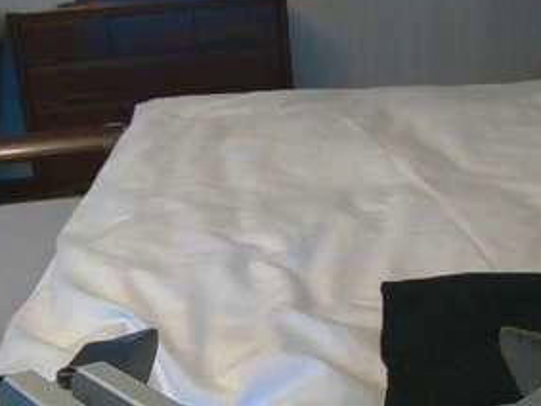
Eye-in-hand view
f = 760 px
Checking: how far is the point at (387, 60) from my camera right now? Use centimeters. About 380 centimeters
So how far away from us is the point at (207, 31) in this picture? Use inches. About 124 inches
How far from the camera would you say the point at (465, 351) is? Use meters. About 0.44 meters
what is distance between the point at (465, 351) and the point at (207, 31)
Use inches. About 113 inches
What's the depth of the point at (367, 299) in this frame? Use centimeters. About 58 centimeters
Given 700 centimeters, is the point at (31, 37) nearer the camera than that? Yes
